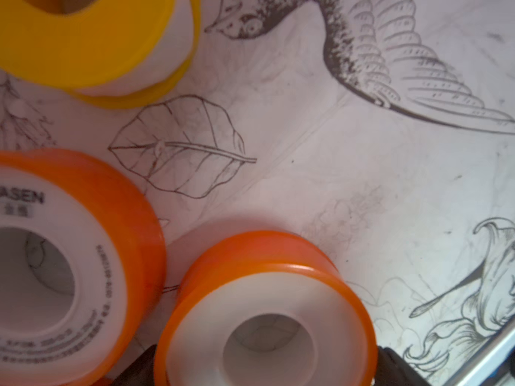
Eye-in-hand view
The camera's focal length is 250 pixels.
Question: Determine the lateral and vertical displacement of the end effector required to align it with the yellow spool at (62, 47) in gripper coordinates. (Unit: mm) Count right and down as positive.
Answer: (-50, -95)

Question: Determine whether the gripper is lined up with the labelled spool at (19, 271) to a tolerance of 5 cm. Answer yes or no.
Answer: no

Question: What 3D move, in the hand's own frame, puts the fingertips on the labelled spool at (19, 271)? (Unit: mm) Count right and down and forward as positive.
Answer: (-90, -33, 9)

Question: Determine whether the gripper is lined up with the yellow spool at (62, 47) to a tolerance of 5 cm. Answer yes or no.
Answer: no

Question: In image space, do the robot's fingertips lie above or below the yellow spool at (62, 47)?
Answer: below

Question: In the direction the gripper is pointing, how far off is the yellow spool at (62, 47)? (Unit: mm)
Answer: 8

